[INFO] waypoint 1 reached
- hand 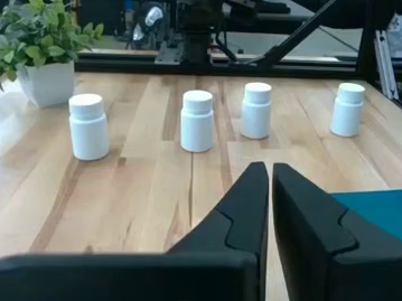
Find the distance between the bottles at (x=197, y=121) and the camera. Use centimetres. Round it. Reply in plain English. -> The bottles at (x=197, y=121) sits about 47 centimetres away.
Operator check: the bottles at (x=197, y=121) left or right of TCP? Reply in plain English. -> Looks like left.
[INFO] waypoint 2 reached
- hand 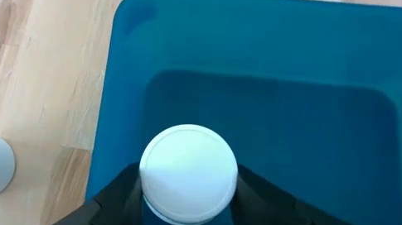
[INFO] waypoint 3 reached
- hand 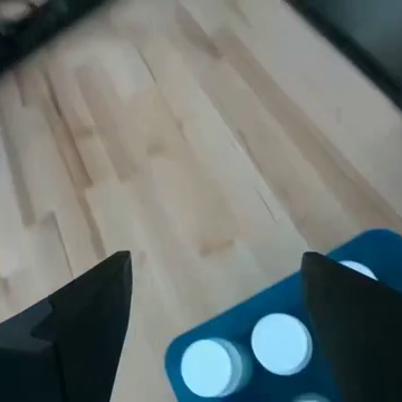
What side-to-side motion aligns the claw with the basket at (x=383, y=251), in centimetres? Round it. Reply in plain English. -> Roughly 13 centimetres to the right.
